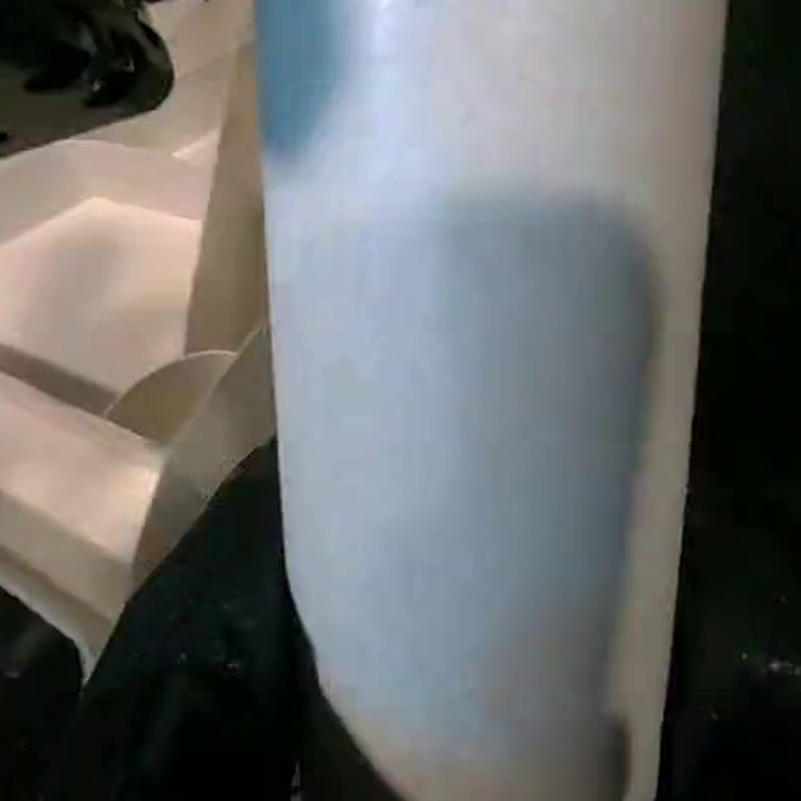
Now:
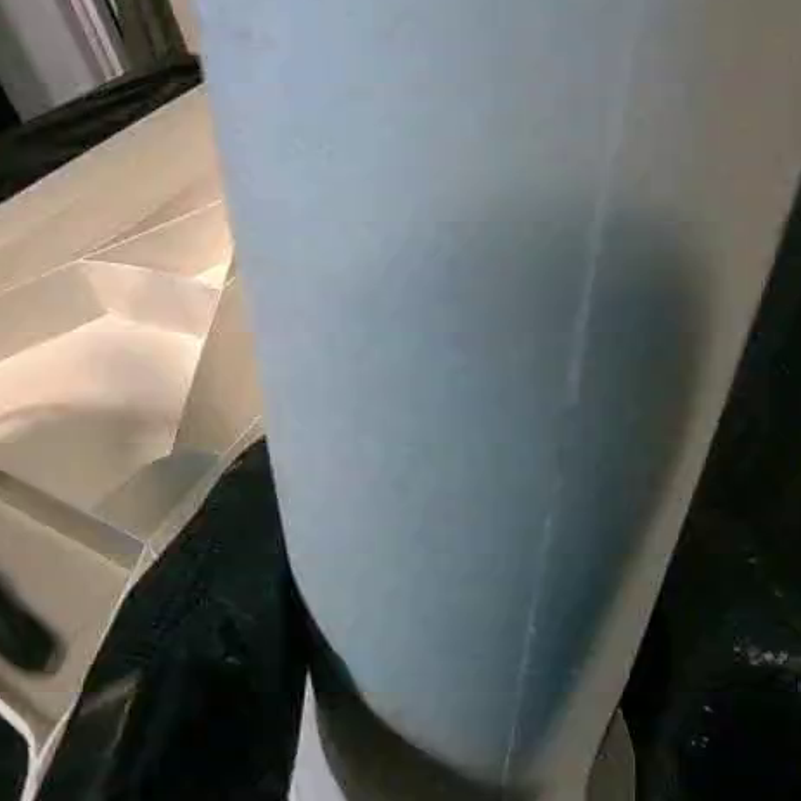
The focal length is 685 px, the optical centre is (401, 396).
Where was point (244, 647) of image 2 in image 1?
on the gripper
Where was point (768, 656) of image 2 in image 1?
on the gripper
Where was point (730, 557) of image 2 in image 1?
on the gripper
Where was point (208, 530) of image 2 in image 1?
on the gripper
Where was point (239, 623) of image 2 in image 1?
on the gripper
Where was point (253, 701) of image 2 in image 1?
on the gripper
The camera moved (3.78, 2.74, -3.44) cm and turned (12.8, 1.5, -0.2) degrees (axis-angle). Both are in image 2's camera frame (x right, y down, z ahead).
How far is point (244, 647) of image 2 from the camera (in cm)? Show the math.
In image 1: it moves with the camera, so can't triangulate
Estimated depth ≈ 6.6 cm
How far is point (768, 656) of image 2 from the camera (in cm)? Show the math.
In image 1: it moves with the camera, so can't triangulate
Estimated depth ≈ 6.2 cm
